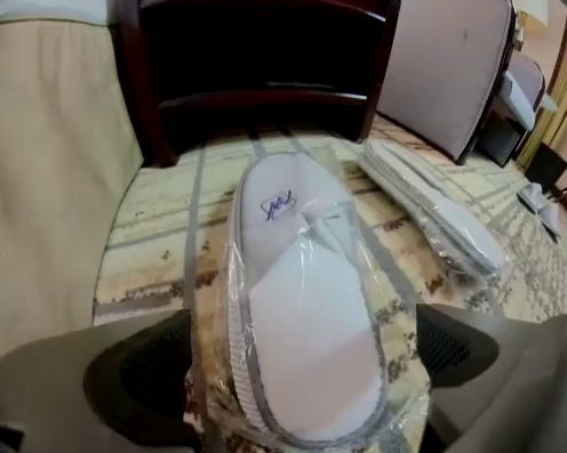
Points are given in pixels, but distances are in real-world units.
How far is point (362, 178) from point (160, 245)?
32.9cm

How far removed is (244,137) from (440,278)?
471mm

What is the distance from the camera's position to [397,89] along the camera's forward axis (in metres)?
0.521

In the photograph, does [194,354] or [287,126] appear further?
[287,126]

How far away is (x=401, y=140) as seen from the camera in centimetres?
46.2

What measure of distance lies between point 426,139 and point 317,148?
1.596ft

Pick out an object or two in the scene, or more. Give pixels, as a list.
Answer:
- wrapped slipper (301,281)

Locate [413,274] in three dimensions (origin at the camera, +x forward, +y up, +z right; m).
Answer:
(0.161, -0.056, 0.147)

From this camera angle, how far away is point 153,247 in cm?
19.3

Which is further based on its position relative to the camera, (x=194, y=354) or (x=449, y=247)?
(x=449, y=247)

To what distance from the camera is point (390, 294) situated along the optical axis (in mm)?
148

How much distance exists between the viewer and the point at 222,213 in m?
0.228

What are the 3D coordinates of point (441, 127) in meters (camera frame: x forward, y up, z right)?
(0.391, 0.344, 0.526)

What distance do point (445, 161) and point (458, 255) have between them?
18.66 inches

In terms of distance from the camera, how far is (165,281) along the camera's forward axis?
0.165 metres

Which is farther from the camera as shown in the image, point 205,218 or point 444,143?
point 444,143

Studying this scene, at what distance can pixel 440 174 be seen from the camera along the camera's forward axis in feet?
1.081

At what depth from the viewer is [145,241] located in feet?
0.651
